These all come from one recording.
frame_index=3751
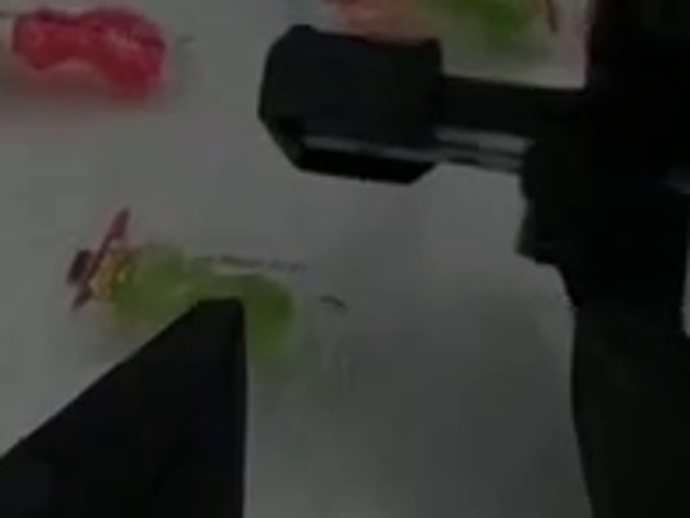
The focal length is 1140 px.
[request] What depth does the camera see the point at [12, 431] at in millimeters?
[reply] I'd say 251 mm.
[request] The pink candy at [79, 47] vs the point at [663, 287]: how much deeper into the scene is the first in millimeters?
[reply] 116 mm.
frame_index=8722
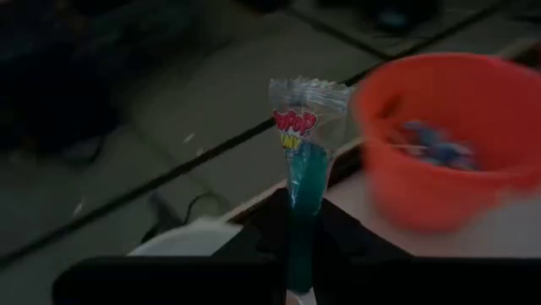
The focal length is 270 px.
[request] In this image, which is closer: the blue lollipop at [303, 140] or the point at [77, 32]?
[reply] Closer: the blue lollipop at [303, 140]
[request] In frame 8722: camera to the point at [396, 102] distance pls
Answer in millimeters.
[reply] The depth is 286 mm.
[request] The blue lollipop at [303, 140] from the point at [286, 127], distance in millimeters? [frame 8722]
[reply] About 8 mm, straight-line.
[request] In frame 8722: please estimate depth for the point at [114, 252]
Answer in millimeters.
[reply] Somewhere near 1278 mm.
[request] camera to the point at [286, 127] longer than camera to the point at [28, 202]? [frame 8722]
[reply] No.
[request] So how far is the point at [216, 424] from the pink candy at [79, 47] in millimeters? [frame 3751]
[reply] Looks like 263 mm.
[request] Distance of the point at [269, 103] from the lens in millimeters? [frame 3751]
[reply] Maybe 210 mm.
